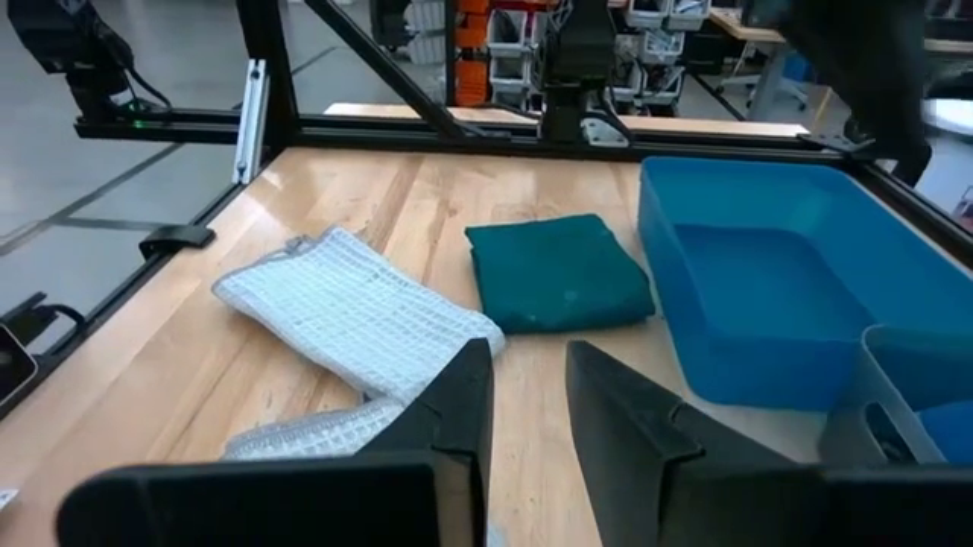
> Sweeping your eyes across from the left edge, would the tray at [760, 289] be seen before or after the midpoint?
After
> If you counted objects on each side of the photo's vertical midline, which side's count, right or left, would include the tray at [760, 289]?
Right
